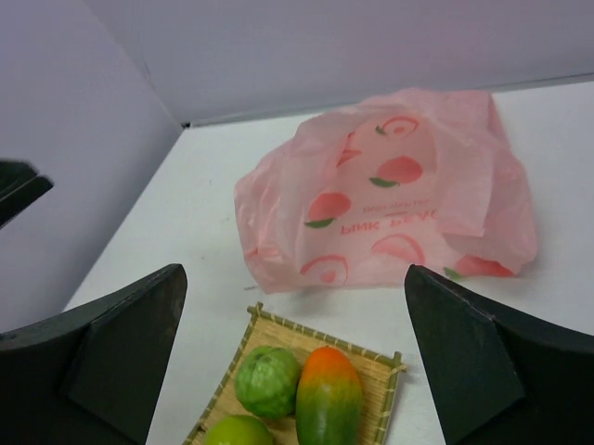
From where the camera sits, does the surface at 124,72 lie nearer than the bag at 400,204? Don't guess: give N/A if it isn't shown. no
